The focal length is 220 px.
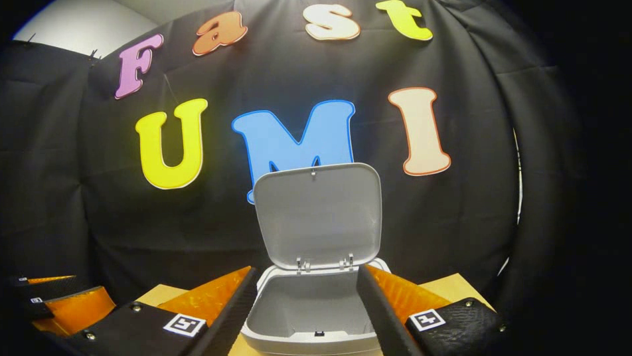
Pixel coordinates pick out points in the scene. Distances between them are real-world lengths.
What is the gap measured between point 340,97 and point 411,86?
0.780 ft

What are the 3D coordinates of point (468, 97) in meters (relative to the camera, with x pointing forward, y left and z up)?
(0.540, -0.526, 0.312)

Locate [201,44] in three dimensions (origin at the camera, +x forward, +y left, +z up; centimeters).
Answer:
(53.3, 40.5, 55.2)

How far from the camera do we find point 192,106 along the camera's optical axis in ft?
1.78

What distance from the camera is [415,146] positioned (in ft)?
1.87

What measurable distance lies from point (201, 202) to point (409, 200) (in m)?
0.62

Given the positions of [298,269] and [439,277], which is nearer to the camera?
[298,269]

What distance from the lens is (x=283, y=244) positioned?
12.71 inches

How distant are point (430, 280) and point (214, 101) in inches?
37.88

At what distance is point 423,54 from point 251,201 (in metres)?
0.79

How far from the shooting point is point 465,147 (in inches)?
21.89

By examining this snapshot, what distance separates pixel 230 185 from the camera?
0.57 metres

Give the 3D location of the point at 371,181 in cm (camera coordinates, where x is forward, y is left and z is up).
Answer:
(30.8, -8.3, -0.6)

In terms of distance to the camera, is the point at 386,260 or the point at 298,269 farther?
the point at 386,260

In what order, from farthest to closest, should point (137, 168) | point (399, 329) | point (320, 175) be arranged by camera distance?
point (137, 168), point (320, 175), point (399, 329)

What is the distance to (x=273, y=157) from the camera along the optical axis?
564mm

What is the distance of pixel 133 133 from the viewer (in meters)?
0.55

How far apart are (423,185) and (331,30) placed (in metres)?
0.64

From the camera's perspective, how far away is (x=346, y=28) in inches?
21.45

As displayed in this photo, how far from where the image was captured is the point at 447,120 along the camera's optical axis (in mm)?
559

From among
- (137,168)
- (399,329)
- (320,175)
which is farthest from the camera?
(137,168)

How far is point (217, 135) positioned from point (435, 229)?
0.74 meters
